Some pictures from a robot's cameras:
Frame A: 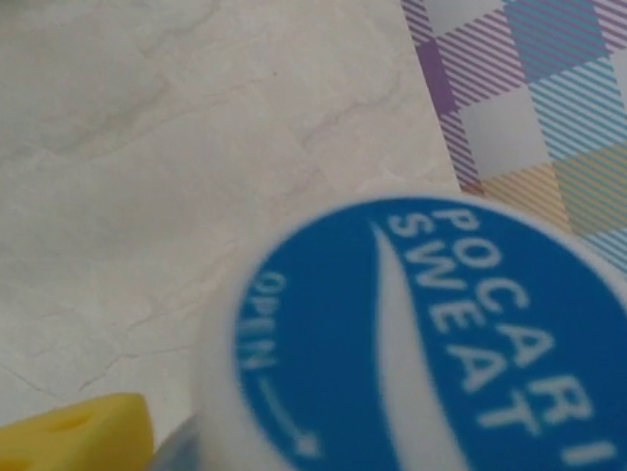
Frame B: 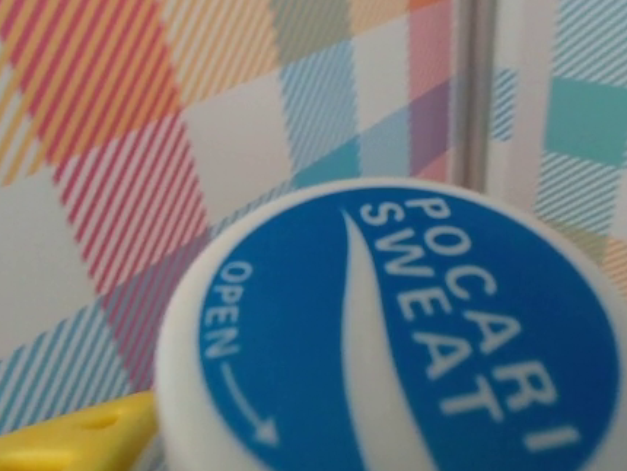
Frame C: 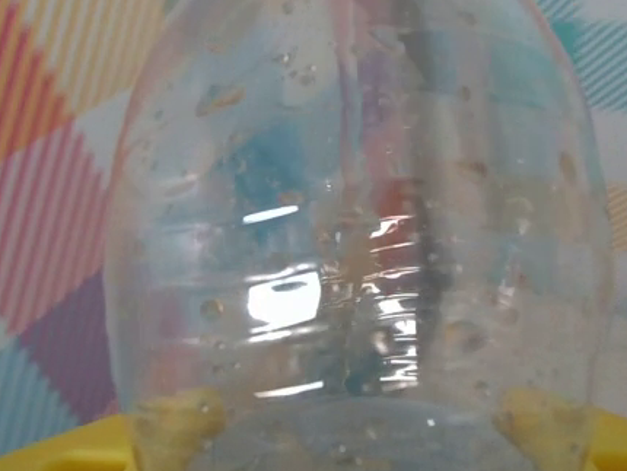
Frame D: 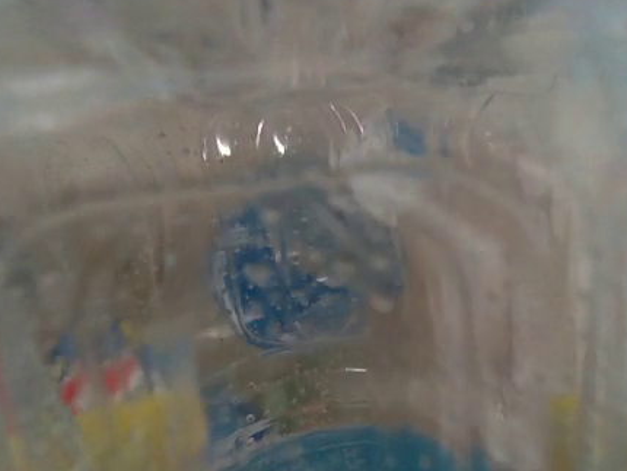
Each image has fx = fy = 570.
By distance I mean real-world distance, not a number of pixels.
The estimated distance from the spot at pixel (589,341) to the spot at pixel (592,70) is 329 millimeters.
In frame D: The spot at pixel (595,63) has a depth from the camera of 632 millimeters.
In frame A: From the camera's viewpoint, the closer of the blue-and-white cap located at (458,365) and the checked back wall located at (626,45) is the blue-and-white cap.
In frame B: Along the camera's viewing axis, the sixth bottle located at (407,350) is 63 millimeters out.
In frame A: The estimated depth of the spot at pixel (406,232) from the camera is 71 millimeters.
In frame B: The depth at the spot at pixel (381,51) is 490 millimeters.
